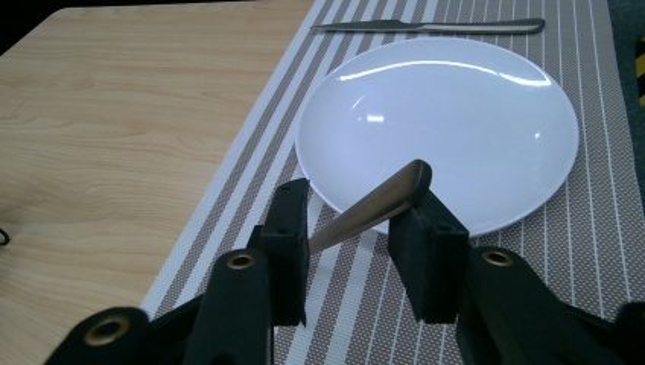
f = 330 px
- Can you tell me which is farther away, the plate at (432, 128) or the placemat at (578, 228)?
= plate
- The spot at pixel (516, 28) is how far from the camera in inches? Just the number.
= 12.0
- Along the viewing direction, how far away is the spot at pixel (171, 231) in inches? Just the number.
= 10.4
- which one closer to camera, the spot at pixel (490, 117) or the spot at pixel (545, 19)?
= spot at pixel (490, 117)
- What depth would a depth sensor at the camera report for the spot at pixel (140, 154) in inches? Just the number.
= 12.7
- From the placemat at (578, 228), how far is the plate at (432, 128) in inches? Just the number.
= 4.7
- What's the distance to the spot at pixel (256, 133) from the camera position in inches? Just the number.
= 12.1
